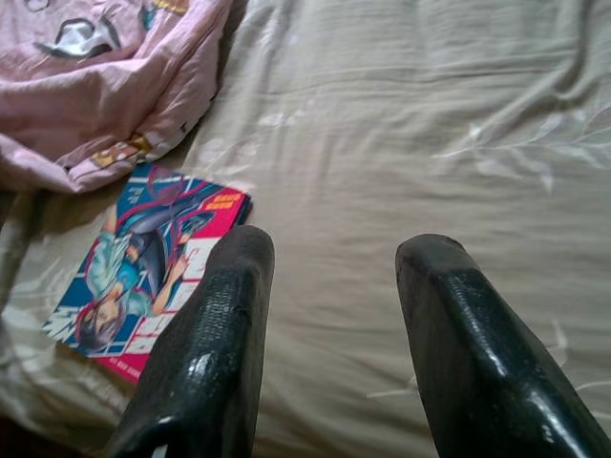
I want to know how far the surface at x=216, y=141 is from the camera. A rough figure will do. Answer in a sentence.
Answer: The surface at x=216, y=141 has a depth from the camera of 17 inches.
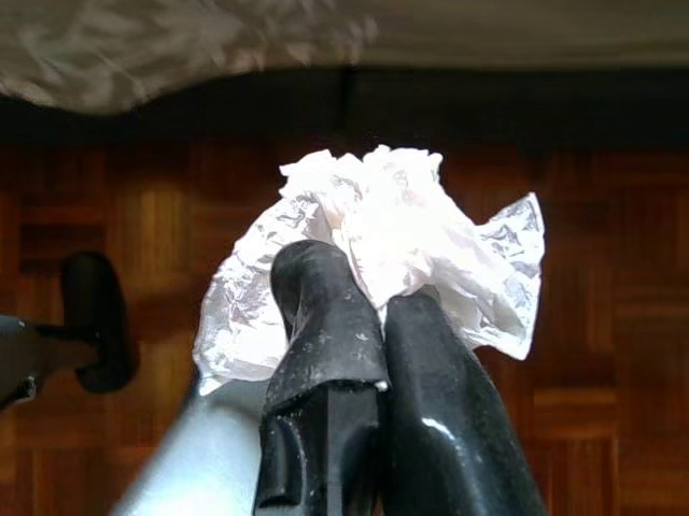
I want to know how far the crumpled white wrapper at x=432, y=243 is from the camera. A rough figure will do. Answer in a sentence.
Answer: The crumpled white wrapper at x=432, y=243 has a depth from the camera of 4 inches.
